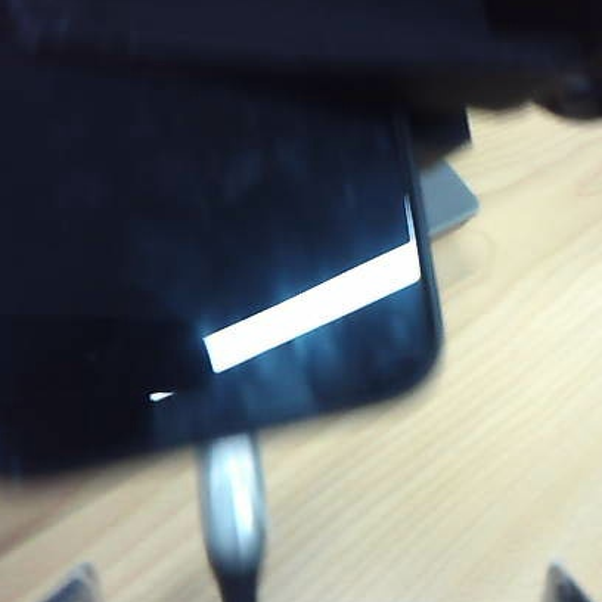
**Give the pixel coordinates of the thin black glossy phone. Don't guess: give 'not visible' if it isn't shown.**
(189, 266)

